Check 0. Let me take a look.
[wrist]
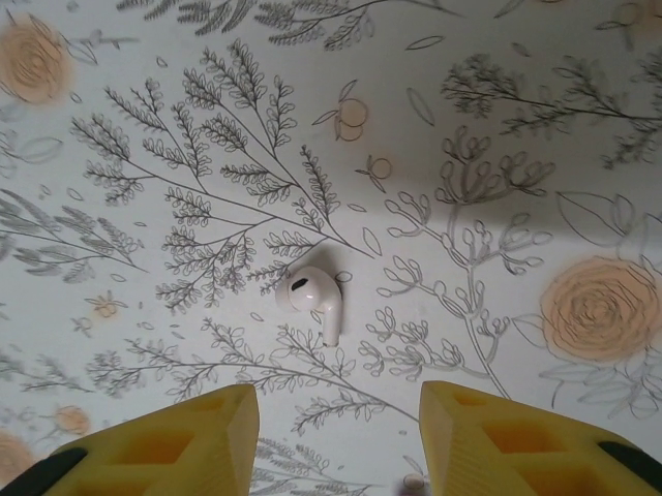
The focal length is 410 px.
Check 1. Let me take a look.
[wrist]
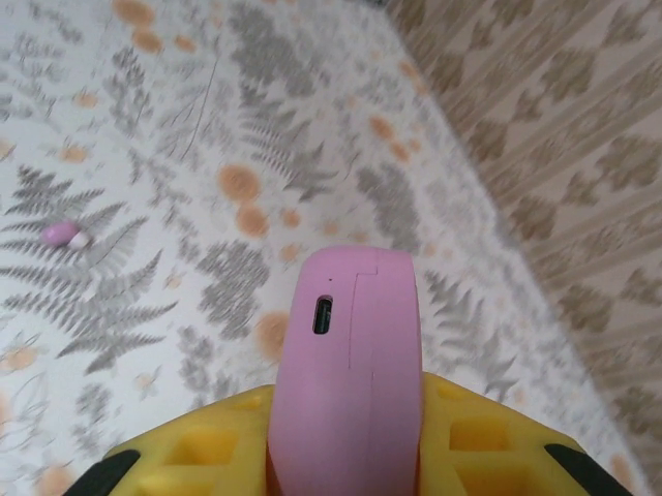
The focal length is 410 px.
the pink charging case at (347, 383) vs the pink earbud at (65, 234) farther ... The pink earbud
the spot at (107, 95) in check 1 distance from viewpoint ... 13.6 in
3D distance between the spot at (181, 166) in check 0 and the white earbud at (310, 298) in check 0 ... 2.7 in
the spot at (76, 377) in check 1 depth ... 9.6 in
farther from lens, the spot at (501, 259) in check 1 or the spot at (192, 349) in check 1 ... The spot at (501, 259) in check 1
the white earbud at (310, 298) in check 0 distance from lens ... 5.5 in
